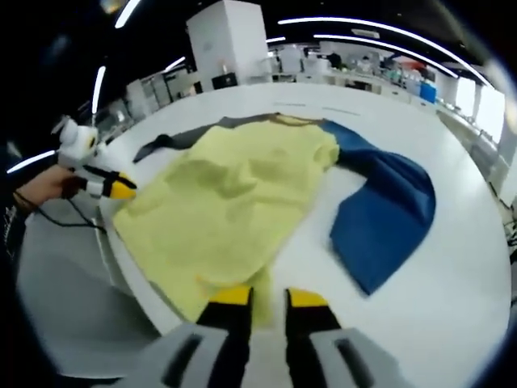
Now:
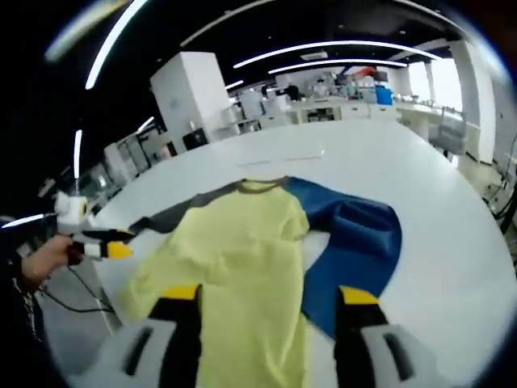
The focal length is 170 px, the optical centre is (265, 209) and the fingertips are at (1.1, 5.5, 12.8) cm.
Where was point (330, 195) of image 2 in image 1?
[368, 144]
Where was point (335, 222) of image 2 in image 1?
[377, 165]
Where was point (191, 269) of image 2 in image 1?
[204, 181]
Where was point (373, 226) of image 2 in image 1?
[412, 184]
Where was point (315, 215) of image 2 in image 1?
[349, 153]
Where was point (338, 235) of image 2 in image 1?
[377, 179]
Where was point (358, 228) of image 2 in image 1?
[399, 179]
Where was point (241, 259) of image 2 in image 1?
[266, 175]
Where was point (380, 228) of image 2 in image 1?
[418, 188]
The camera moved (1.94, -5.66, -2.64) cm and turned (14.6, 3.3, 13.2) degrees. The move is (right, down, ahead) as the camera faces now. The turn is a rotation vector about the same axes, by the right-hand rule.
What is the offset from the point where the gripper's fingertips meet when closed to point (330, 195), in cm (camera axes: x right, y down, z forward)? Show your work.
In image 1: (368, 144)
Lens distortion: too large to triangulate
Depth by eye ≈ 30.3 cm
Right of the camera ≈ 12.2 cm
Down from the camera ≈ -2.7 cm
From the fingertips = (right, down, depth) - fingertips = (12.2, -2.7, 30.3) - (1.1, 5.5, 12.8) = (11.1, -8.2, 17.5) cm
Between the fingers? no
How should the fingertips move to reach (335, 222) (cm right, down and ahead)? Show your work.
In image 1: (377, 165)
Lens distortion: too large to triangulate
Depth by eye ≈ 21.9 cm
Right of the camera ≈ 9.5 cm
Down from the camera ≈ 1.8 cm
From the fingertips = (right, down, depth) - fingertips = (9.5, 1.8, 21.9) - (1.1, 5.5, 12.8) = (8.4, -3.7, 9.1) cm
Between the fingers? no
